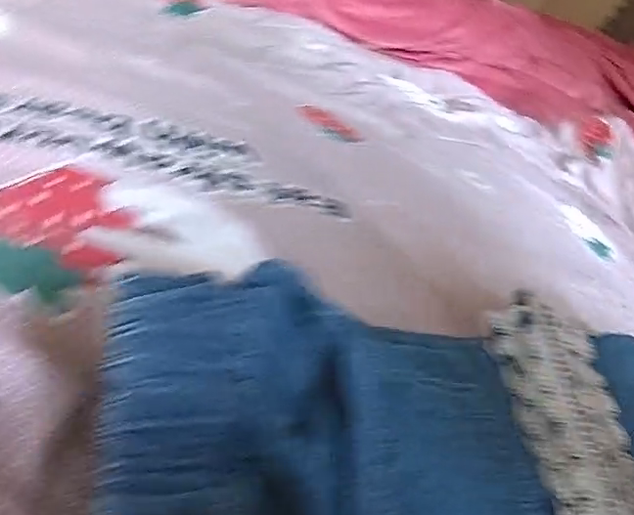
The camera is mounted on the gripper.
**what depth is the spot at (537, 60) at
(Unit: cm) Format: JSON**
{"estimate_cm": 103.8}

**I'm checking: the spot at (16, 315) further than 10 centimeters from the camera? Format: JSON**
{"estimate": true}

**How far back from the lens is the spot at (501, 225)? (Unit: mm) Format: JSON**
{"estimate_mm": 496}

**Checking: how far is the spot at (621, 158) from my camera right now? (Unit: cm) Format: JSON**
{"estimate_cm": 74.8}

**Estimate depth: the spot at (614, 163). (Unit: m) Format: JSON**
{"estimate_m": 0.749}

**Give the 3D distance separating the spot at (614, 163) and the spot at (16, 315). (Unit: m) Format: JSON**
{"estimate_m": 0.772}

